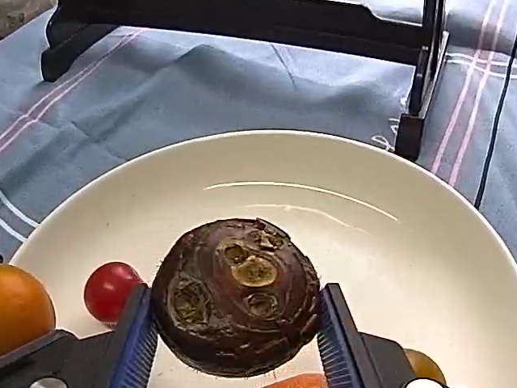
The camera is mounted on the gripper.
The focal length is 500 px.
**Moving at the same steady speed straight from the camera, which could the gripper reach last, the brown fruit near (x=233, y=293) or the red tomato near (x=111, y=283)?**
The red tomato.

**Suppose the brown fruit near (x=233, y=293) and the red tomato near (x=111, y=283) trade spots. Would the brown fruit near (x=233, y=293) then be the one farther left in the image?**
Yes.

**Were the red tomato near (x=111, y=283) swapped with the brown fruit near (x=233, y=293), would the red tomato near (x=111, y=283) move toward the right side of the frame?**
Yes.

